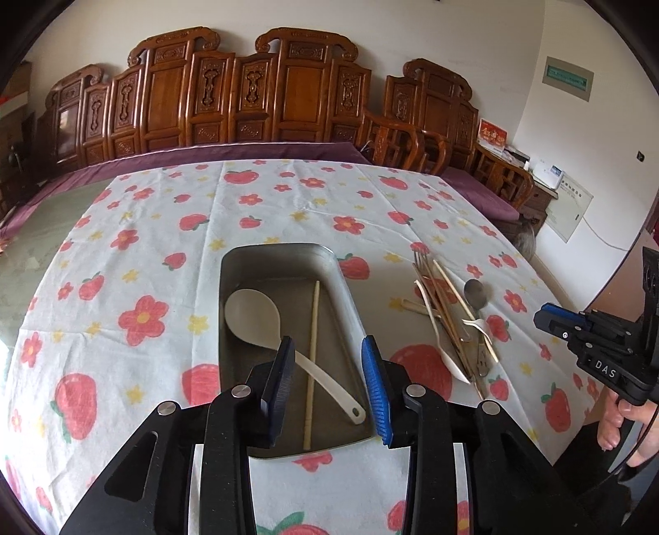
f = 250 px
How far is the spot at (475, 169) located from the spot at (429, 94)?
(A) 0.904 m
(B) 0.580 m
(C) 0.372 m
(B) 0.580 m
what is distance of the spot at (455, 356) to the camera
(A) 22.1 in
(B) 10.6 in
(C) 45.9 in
(B) 10.6 in
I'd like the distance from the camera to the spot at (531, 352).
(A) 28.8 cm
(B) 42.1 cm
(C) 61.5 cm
(A) 28.8 cm
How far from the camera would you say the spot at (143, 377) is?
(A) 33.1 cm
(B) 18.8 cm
(B) 18.8 cm
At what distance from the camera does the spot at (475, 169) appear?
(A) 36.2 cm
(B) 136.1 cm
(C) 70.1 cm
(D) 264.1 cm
(B) 136.1 cm
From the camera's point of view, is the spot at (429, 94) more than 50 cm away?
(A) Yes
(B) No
(A) Yes
